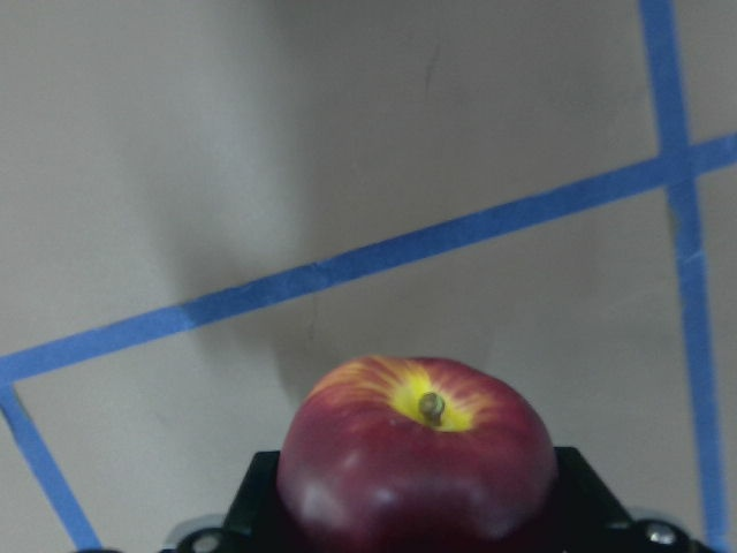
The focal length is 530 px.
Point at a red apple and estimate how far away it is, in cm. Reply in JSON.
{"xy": [418, 454], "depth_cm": 12.6}
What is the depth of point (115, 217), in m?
0.197
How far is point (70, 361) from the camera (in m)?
0.206
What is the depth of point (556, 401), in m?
0.220
